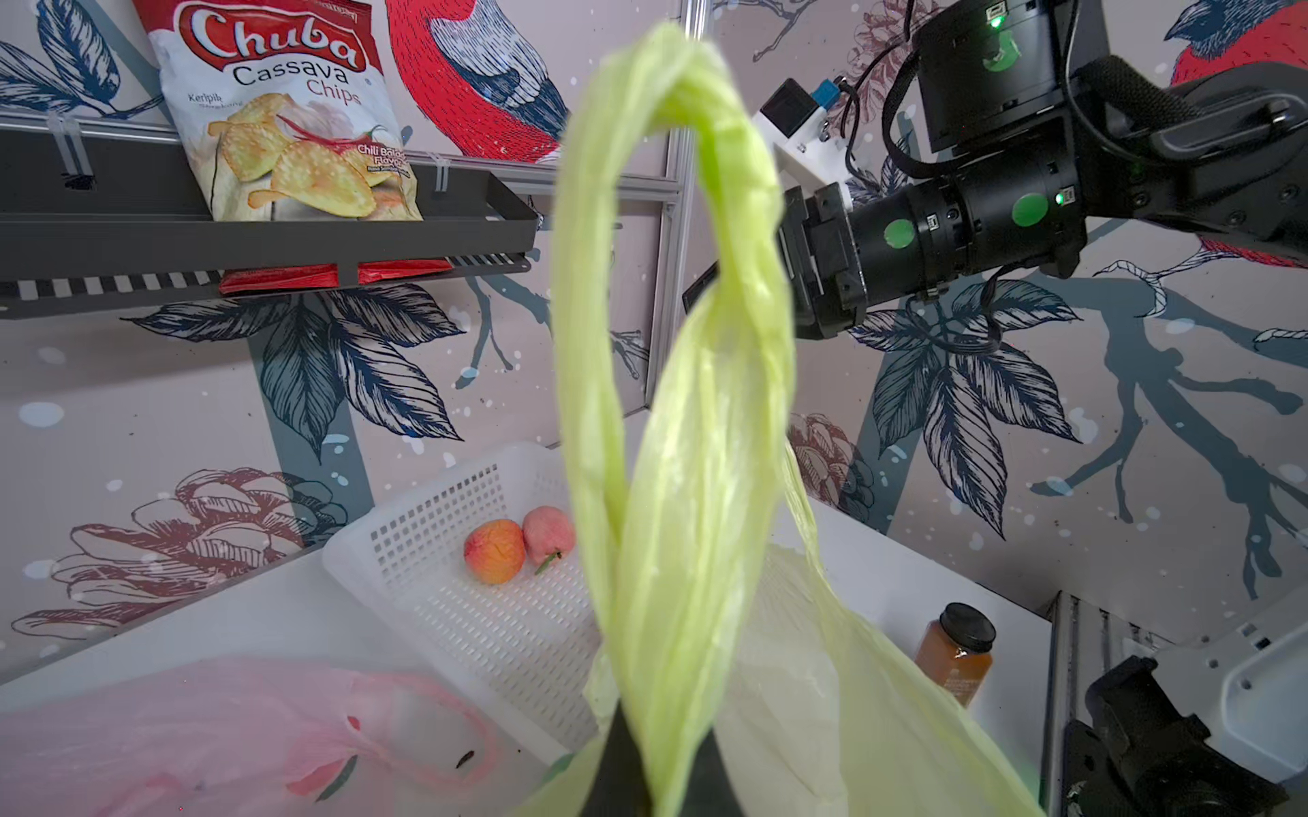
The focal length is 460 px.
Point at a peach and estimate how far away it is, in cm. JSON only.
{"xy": [492, 546], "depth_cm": 50.8}
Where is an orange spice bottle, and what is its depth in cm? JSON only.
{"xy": [956, 659], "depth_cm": 42.0}
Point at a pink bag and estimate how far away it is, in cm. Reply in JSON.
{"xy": [225, 736], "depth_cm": 36.3}
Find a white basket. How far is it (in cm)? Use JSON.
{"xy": [511, 639], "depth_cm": 47.6}
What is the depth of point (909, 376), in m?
0.69
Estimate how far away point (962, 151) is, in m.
0.24
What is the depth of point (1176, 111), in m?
0.20
